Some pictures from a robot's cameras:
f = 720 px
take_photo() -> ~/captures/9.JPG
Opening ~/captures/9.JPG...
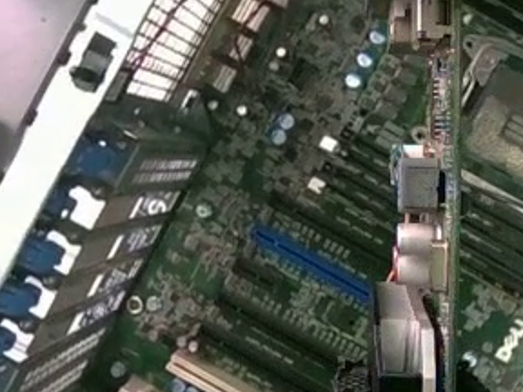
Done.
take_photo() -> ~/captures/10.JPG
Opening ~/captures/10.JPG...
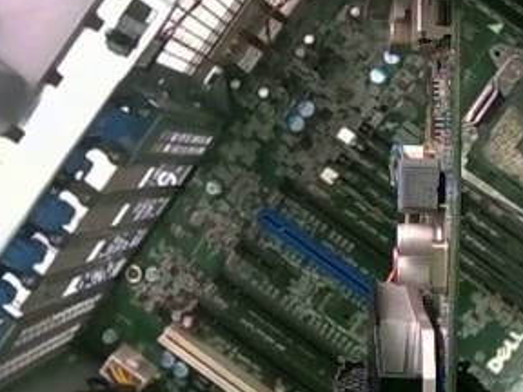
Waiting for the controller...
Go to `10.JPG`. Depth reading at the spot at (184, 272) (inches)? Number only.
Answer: 15.9
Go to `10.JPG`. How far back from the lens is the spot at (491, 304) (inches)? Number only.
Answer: 14.6
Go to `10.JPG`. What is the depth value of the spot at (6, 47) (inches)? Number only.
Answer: 17.0
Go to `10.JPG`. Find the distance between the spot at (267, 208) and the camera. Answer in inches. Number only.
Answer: 15.3
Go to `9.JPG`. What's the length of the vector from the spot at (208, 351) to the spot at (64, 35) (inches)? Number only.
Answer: 7.7
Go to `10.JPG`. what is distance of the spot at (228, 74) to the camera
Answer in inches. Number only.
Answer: 15.1
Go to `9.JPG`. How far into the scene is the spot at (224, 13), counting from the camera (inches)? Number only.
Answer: 14.2
